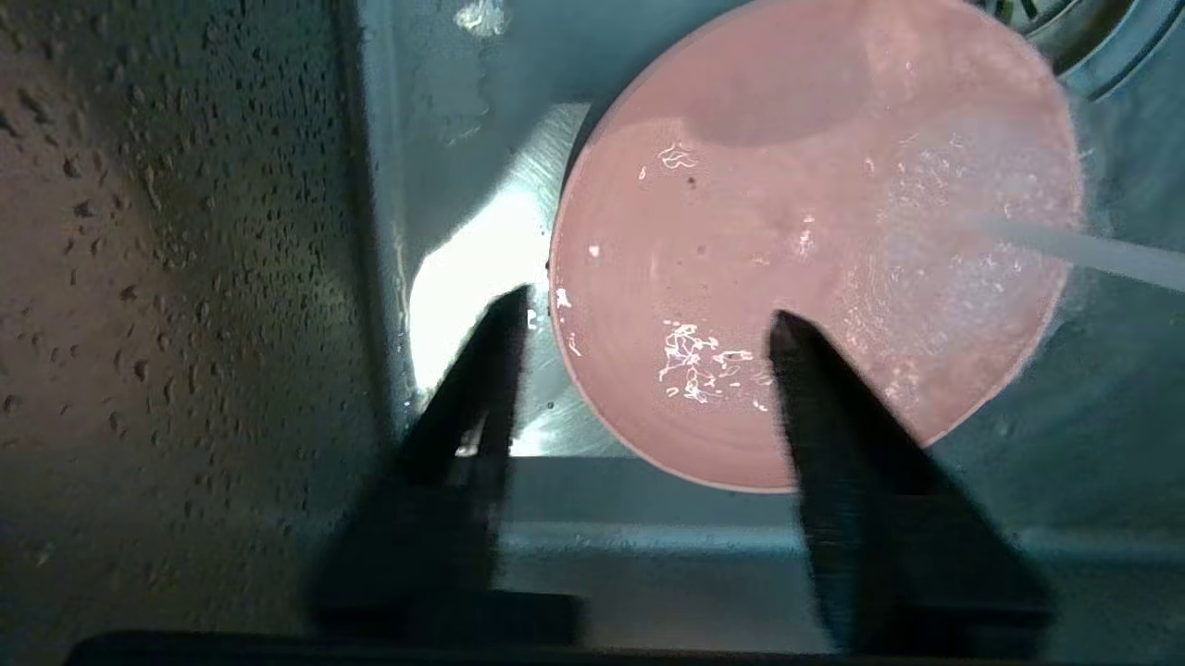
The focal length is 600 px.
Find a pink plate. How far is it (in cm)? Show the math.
Pixel: (845, 126)
Edge pixels: (553, 246), (1013, 246)
Size in the image = 1013 - 553 = 460 px
Physical size ≈ 17.6 cm
Depth = focal length · physical size / size in the image = 600 · 17.6 / 460 = 23.0 cm
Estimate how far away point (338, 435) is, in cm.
21.8
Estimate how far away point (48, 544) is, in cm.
9.3
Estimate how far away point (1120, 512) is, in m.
0.315
